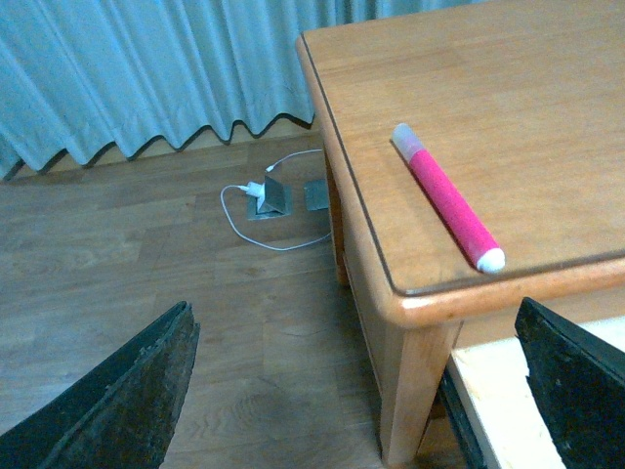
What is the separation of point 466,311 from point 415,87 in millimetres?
238

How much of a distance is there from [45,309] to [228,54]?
79.7cm

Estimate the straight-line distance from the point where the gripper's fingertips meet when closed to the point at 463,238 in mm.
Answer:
137

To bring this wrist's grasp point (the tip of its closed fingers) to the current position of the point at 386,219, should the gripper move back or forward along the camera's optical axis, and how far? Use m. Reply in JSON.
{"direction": "forward", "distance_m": 0.143}

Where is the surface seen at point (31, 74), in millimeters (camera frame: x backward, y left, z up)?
(-1014, 736, 434)

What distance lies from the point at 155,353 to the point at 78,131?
4.342 ft

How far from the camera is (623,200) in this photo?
0.776 ft

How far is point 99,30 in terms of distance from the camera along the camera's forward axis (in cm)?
99.4

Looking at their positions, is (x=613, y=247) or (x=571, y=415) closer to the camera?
(x=571, y=415)

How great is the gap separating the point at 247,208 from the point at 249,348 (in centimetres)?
40.1

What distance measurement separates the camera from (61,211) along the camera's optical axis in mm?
1099

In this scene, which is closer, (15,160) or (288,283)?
(288,283)

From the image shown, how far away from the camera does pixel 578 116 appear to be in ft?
0.991

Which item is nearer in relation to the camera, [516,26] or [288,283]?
[516,26]

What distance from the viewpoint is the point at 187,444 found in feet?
2.152

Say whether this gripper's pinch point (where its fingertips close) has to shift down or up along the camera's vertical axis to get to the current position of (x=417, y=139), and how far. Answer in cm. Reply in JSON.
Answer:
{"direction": "up", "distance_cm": 9.0}

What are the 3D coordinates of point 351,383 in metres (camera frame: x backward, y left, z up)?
(-0.699, -0.070, -0.258)

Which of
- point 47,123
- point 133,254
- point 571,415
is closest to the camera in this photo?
point 571,415

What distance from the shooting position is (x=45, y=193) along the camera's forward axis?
115.9 centimetres

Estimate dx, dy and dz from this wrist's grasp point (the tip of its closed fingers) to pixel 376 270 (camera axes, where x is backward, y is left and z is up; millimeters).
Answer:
(-123, -27, 1)

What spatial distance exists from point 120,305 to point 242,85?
679mm

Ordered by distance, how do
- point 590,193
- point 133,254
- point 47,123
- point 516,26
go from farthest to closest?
point 47,123, point 133,254, point 516,26, point 590,193

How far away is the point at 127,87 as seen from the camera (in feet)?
3.626

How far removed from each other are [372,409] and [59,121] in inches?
44.58

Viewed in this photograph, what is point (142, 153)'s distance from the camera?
49.03 inches

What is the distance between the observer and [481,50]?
404mm

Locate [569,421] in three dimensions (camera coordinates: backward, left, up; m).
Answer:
(-0.081, -0.054, -0.038)
